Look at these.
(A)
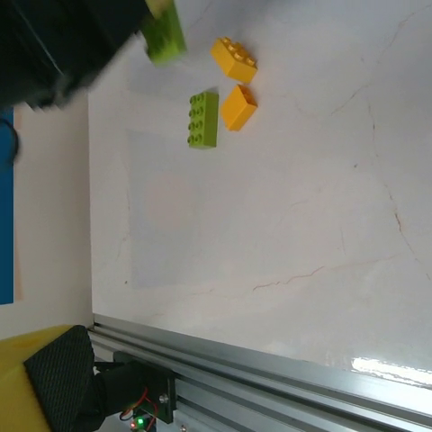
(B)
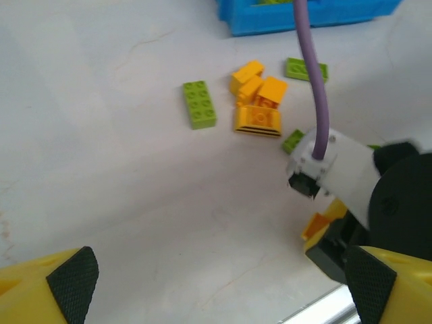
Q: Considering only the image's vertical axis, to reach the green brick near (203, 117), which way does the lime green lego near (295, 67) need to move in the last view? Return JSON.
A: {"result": "down"}
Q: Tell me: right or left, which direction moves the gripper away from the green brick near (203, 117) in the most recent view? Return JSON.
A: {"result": "right"}
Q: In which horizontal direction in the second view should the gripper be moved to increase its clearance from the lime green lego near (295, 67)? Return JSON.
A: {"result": "left"}
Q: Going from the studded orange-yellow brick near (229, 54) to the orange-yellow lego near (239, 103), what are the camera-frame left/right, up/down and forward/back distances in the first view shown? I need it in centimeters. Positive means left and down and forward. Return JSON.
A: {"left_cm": -1.0, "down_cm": 4.8, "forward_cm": 1.1}
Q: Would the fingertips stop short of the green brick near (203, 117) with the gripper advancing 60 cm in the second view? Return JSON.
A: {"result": false}
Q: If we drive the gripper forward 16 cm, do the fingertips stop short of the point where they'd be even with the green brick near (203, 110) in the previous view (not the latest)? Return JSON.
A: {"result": true}
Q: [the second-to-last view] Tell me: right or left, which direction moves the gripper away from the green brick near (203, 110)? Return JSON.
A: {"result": "right"}
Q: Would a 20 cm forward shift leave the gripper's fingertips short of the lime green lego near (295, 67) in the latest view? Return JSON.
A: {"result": true}
